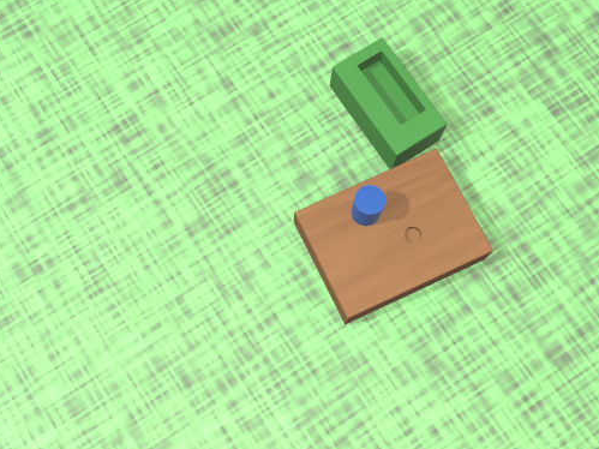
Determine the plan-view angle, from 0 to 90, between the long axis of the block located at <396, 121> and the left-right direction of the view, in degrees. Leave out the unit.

57

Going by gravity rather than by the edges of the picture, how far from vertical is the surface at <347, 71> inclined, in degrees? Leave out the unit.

90

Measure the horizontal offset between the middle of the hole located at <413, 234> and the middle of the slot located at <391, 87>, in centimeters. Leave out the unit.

8.9

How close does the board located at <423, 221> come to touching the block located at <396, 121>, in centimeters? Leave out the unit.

0.4

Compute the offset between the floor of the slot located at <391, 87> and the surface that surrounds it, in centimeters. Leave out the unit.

1.2

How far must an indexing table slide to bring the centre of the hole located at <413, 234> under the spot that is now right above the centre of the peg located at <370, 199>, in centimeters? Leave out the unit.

3.0

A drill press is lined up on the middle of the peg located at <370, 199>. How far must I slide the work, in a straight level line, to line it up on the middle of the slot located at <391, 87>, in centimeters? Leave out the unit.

7.6

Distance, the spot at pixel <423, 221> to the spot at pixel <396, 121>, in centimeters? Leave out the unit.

6.1

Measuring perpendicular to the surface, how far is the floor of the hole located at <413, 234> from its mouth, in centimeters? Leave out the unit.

0.3

